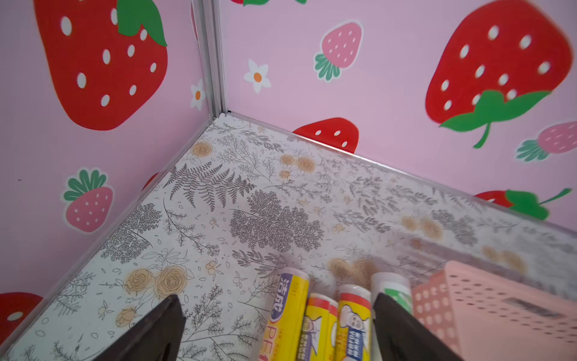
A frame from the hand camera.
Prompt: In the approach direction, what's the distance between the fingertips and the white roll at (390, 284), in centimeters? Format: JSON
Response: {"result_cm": 11.0}

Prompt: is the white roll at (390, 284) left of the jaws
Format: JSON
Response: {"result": false}

